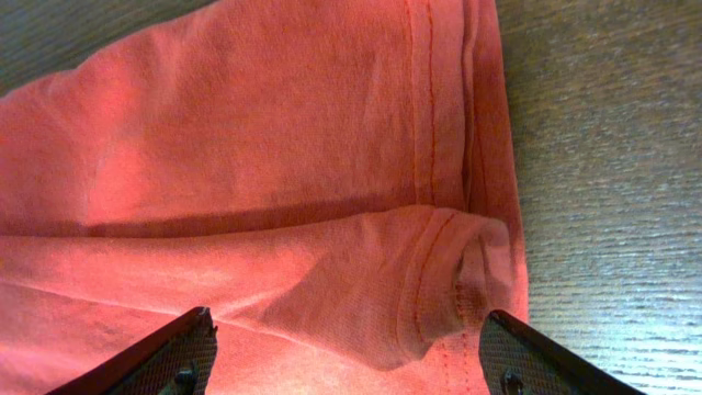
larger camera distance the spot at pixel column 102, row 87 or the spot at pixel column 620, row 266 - the spot at pixel column 102, row 87
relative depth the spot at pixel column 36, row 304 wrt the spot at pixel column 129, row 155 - 45mm
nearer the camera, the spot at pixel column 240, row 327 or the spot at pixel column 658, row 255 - the spot at pixel column 658, row 255
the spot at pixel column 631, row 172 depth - 92mm
